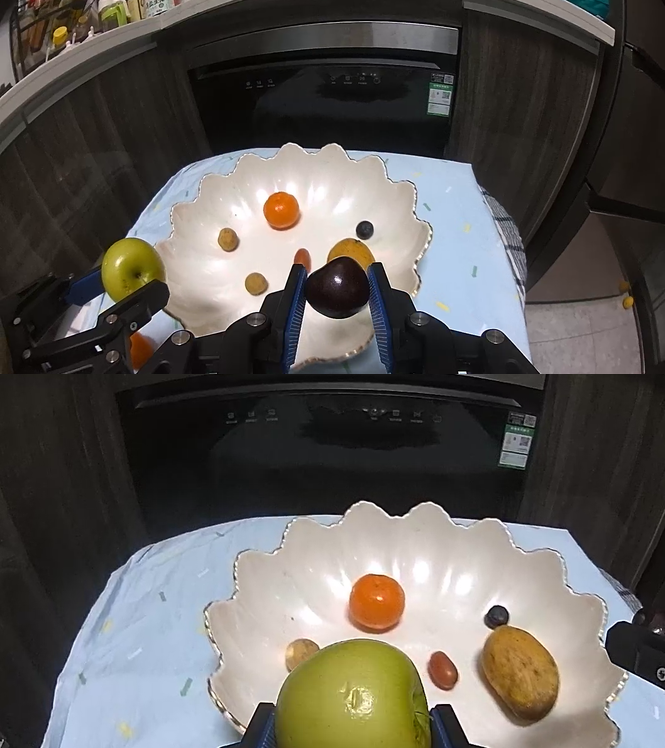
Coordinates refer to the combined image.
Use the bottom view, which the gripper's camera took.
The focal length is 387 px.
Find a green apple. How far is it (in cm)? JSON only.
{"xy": [352, 717], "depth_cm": 9.1}
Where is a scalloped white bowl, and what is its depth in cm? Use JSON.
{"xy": [257, 584], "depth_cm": 28.1}
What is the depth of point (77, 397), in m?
0.359
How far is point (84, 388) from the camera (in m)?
0.364
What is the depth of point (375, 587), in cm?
29.6
